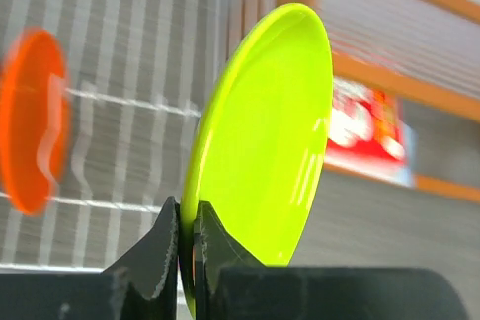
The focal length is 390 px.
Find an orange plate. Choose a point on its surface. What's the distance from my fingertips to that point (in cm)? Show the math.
Where the fingertips would meet: pixel (189, 205), depth ≈ 14.9 cm
Orange plate: pixel (23, 119), depth ≈ 29.7 cm
Forward = object depth − fingertip depth = 29.7 − 14.9 = 14.8 cm
Right of the fingertips ≈ -13.1 cm
Down from the fingertips ≈ -4.8 cm
Distance = √(forward² + right² + down²) = √(14.8² + (-13.1)² + (-4.8)²) = 20.3 cm
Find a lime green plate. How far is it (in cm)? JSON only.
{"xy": [255, 163], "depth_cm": 20.4}
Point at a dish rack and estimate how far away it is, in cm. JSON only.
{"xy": [148, 27], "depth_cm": 45.8}
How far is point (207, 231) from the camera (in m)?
0.105
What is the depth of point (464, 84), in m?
0.556
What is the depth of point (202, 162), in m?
0.116
